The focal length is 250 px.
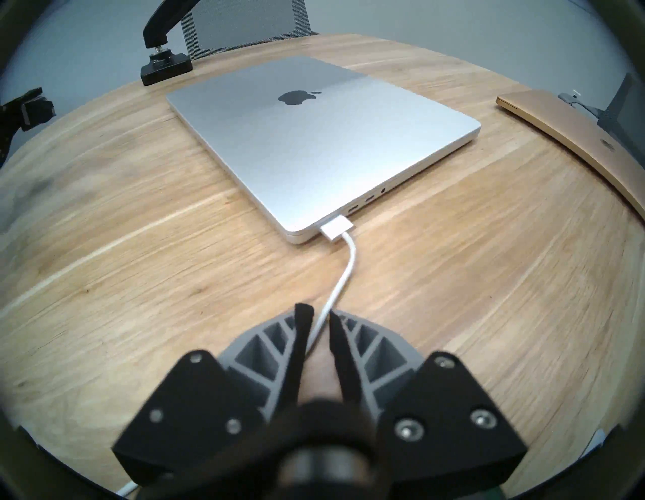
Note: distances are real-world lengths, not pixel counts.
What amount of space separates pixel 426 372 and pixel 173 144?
283mm

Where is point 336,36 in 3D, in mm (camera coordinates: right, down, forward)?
(44, -524, 551)

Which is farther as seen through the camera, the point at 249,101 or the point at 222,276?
the point at 249,101

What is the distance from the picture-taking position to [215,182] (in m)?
0.191

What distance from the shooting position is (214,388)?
6.2cm

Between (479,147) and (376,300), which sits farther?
(479,147)

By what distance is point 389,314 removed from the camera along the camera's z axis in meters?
0.123

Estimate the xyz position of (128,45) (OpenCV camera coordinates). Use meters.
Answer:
(-1.066, -1.110, 1.036)

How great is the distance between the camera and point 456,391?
61 millimetres

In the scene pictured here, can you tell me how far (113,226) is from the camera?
0.546 ft

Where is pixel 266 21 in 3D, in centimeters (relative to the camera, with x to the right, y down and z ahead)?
(-19.2, -82.2, 77.7)

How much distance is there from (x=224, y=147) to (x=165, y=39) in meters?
0.438

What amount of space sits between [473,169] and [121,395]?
28.4 cm

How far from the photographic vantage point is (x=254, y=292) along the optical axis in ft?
0.434

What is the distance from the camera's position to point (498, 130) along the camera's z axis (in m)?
0.240

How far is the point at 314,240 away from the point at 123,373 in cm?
12.7

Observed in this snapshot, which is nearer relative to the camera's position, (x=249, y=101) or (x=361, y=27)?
(x=249, y=101)

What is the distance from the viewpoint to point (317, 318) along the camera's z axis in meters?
0.123

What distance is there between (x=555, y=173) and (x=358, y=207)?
21.2cm

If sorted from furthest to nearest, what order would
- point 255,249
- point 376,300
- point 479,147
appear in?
point 479,147
point 255,249
point 376,300

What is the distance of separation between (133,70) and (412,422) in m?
1.873

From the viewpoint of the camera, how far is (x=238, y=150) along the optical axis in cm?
18.8

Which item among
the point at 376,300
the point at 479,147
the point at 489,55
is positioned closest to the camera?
the point at 376,300
